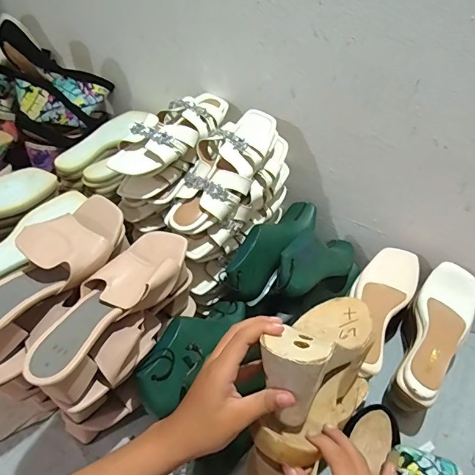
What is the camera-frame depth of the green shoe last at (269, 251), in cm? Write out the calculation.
Edges: (304, 201), (229, 294)
True size across the view ≈ 21.3 cm
Apparent size = √((304 - 229)² + (294 - 201)²) = 119 px
Focal length ≈ 400 px
Distance from the camera = focal length · true size / apparent size = 400 · 21.3 / 119 = 71.6 cm
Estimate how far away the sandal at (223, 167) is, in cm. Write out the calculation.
Edges: (256, 109), (186, 234)
True size across the view ≈ 22.7 cm
Apparent size = √((256 - 186)² + (234 - 109)²) = 143 px
Distance from the camera = focal length · true size / apparent size = 400 · 22.7 / 143 = 63.5 cm
